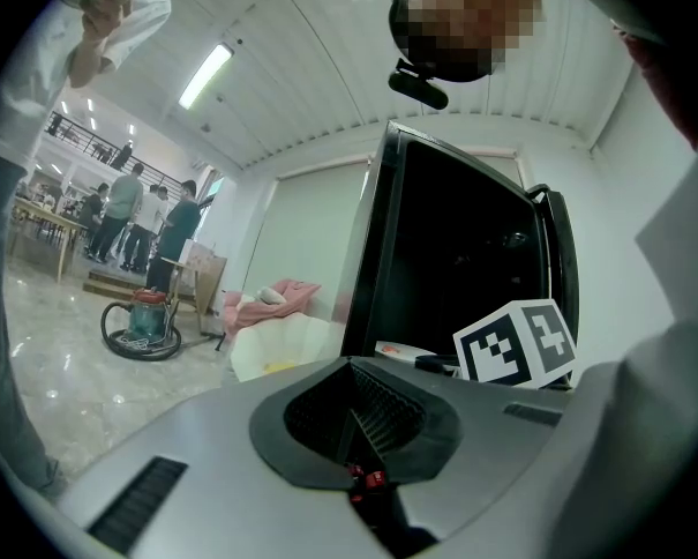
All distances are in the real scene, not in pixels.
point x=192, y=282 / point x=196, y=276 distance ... 5.8ft
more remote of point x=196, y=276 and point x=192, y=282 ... point x=192, y=282
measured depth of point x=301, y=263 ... 6.8ft
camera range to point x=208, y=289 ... 7.7ft
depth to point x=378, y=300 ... 0.6ft
